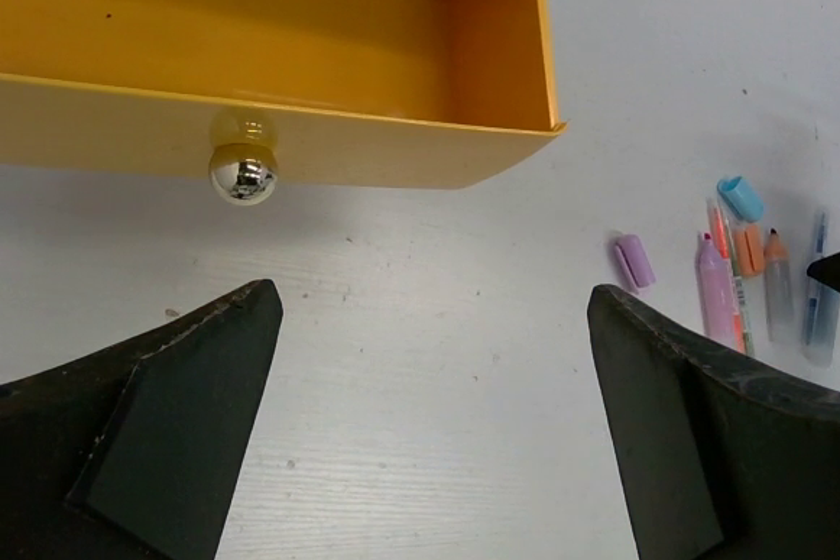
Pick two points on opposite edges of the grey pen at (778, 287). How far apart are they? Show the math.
Physical size ≈ 10.0 cm
Endpoints: (775, 230), (781, 340)
Apparent size = √((781 − 775)² + (340 − 230)²) = 110 px
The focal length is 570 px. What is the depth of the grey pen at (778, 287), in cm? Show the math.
Distance from the camera = focal length × physical size ÷ apparent size = 570 × 10.0 ÷ 110 = 51.8 cm
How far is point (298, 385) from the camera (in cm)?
32.3
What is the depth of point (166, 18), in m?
0.227
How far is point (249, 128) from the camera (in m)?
0.178
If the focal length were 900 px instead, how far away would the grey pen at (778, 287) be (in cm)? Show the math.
Distance from the camera = focal length × physical size ÷ apparent size = 900 × 10.0 ÷ 110 = 81.8 cm
